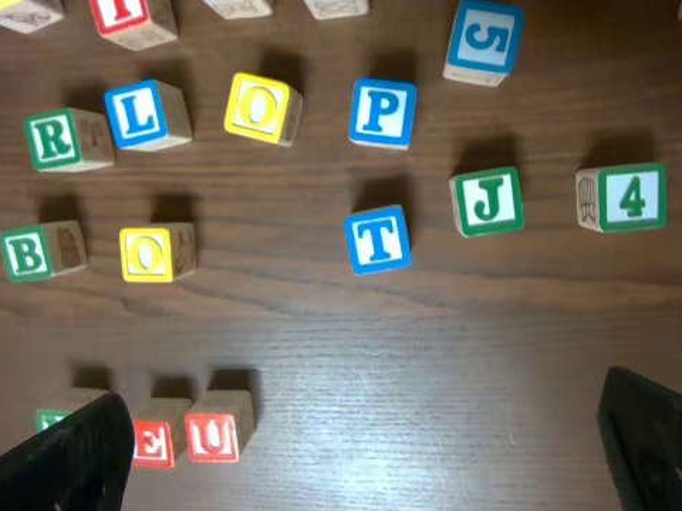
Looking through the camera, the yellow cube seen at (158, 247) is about 25.0 cm away.
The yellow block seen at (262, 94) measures 3.0 cm across.
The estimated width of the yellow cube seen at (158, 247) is 3.9 cm.
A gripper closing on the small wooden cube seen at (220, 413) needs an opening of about 4.0 cm.
